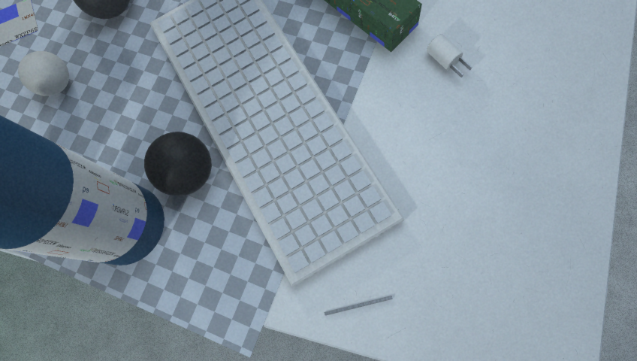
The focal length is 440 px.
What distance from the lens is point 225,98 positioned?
1.615 feet

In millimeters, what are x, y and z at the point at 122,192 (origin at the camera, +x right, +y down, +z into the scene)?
(-178, 11, 402)

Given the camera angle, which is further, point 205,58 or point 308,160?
point 205,58

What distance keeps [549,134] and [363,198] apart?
0.679 feet

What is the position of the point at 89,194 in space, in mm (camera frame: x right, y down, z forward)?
(-181, 11, 351)

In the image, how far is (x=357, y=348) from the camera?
0.427 metres

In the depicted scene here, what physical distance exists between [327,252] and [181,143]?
179 mm

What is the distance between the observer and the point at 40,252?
34.9 centimetres

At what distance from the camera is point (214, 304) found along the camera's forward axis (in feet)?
1.482

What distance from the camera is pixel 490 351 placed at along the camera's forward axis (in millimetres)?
414

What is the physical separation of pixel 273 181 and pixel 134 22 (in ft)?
0.928

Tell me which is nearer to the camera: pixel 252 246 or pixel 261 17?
pixel 252 246

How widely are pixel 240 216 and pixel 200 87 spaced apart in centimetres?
15.3

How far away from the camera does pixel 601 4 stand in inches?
19.43

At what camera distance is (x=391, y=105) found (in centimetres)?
48.8

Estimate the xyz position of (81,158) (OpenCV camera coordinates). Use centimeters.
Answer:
(-19.5, -1.8, 36.5)

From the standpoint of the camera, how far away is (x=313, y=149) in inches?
18.34

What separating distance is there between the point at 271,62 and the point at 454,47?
0.200m

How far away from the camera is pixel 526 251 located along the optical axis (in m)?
0.434

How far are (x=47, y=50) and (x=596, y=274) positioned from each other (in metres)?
0.667

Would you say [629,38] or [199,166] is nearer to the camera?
[199,166]
